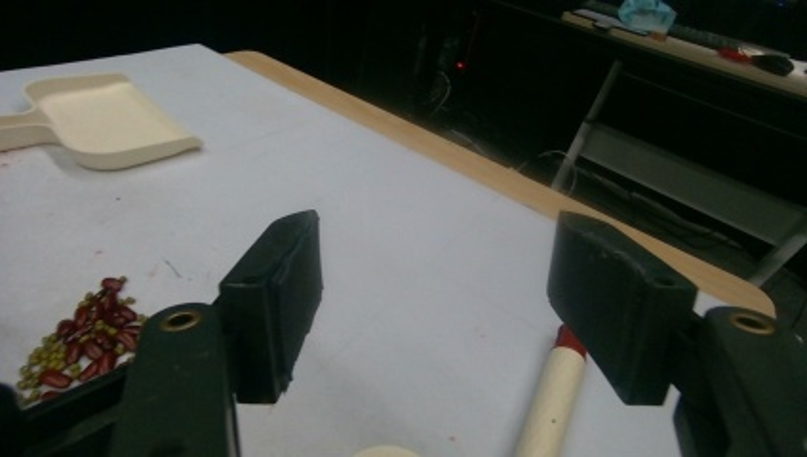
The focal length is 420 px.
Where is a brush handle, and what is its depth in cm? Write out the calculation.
Pixel: (554, 395)
Edges: (535, 390), (575, 402)
Size in pixels = √((575 − 535)² + (402 − 390)²) = 42 px
Real size ≈ 2.5 cm
Distance = focal length × real size / size in pixels = 420 × 2.5 / 42 = 25.0 cm
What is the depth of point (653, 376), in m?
0.071
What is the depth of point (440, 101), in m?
1.992
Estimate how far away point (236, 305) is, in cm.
6.7
